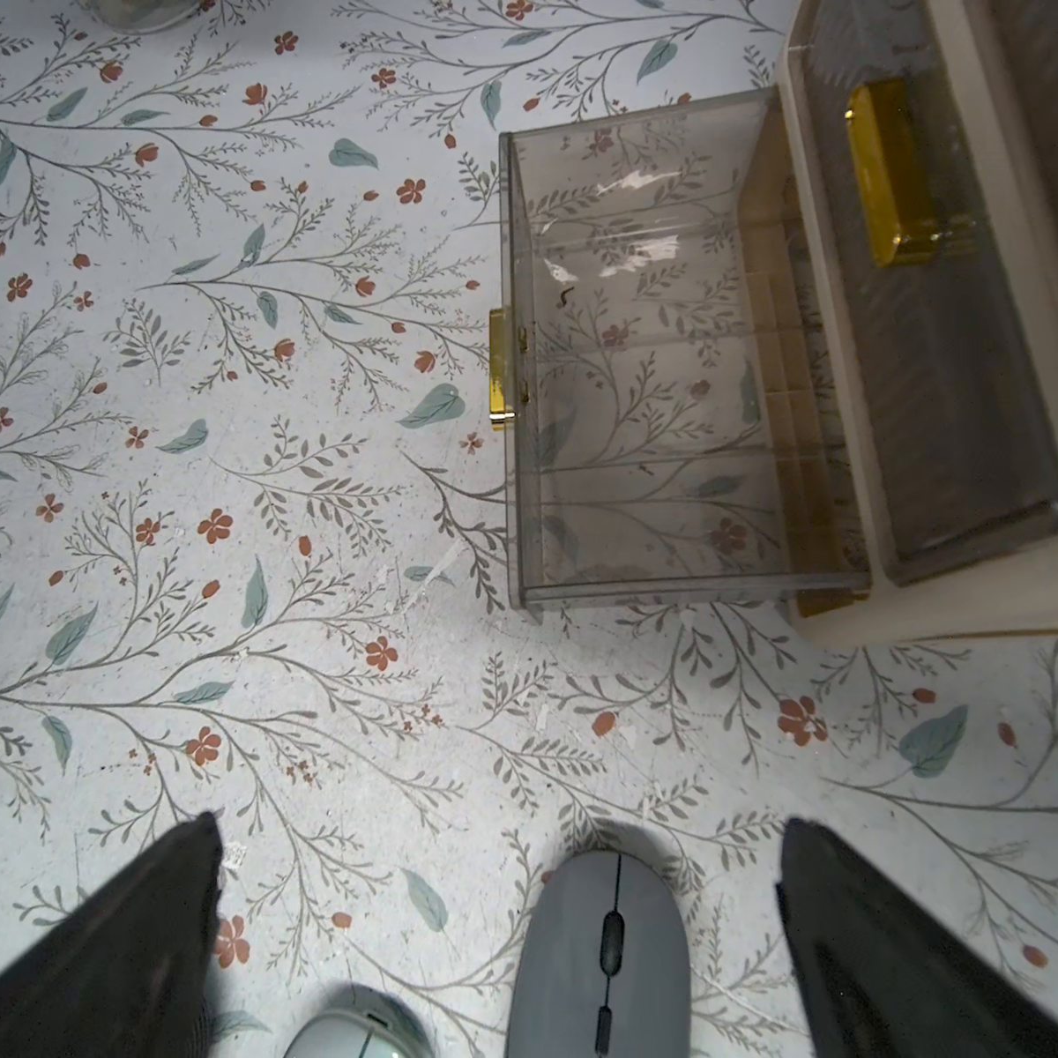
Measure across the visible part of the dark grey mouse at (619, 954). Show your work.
Real size: about 5.9 cm
Opposite edges: (522, 954), (689, 954)
Apparent size = 689 - 522 = 167 px
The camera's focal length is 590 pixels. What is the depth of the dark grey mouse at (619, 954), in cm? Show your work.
Distance = focal length * real size / apparent size = 590 * 5.9 / 167 = 20.8 cm
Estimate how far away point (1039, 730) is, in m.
0.232
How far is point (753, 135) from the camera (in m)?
0.249
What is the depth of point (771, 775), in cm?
23.9
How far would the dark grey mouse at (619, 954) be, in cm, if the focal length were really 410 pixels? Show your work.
Distance = focal length * real size / apparent size = 410 * 5.9 / 167 = 14.5 cm
